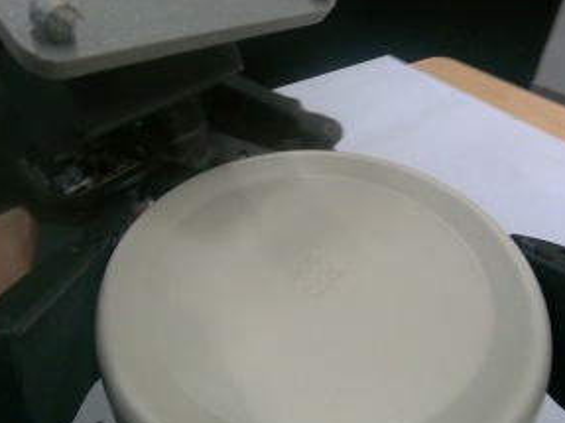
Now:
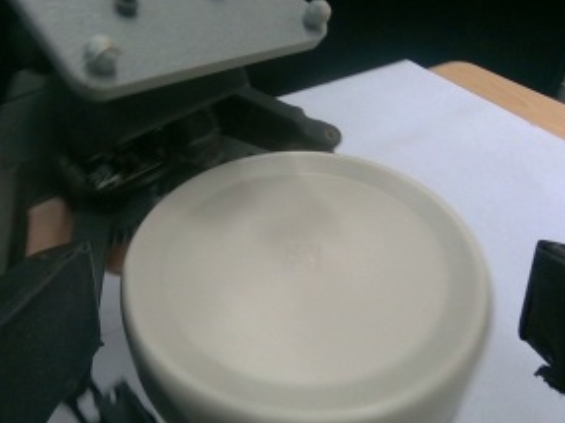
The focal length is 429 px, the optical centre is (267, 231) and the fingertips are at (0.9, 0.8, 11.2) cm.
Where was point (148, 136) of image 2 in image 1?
[125, 132]
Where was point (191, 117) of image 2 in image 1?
[175, 109]
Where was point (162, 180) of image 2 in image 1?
[142, 183]
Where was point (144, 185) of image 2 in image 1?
[122, 189]
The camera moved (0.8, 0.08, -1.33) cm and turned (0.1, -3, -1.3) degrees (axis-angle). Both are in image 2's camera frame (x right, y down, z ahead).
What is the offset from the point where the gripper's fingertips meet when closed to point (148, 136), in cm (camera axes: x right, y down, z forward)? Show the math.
Match in image 1: (125, 132)
Lens distortion: small
Without the rotation = (125, 132) rotated by (-0.1, 3, 1.3) degrees = (152, 131)
Parallax in y = 131 − 136 = -5 px, too small to triangulate
Depth ≈ 11.8 cm
Right of the camera = (x − centre x) × depth / focal length = (148 − 267) × 11.8 / 429 = -3.3 cm
Down from the camera = (y − centre y) × depth / focal length = (136 − 231) × 11.8 / 429 = -2.6 cm
Offset = (right, down, depth) − fingertips = (-3.3, -2.6, 11.8) − (0.9, 0.8, 11.2) = (-4.2, -3.4, 0.6) cm
Between the fingers? no
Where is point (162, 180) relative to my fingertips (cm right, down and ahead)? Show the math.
Match in image 1: (142, 183)
Lens distortion: small
Without the rotation = (142, 183) rotated by (-0.1, 3, 1.3) degrees = (167, 182)
Parallax in x = 167 − 162 = 5 px, too small to triangulate
Depth ≈ 12.2 cm
Right of the camera = (x − centre x) × depth / focal length = (162 − 267) × 12.2 / 429 = -3.0 cm
Down from the camera = (y − centre y) × depth / focal length = (180 − 231) × 12.2 / 429 = -1.5 cm
Offset = (right, down, depth) − fingertips = (-3.0, -1.5, 12.2) − (0.9, 0.8, 11.2) = (-3.9, -2.3, 1.0) cm
Between the fingers? no
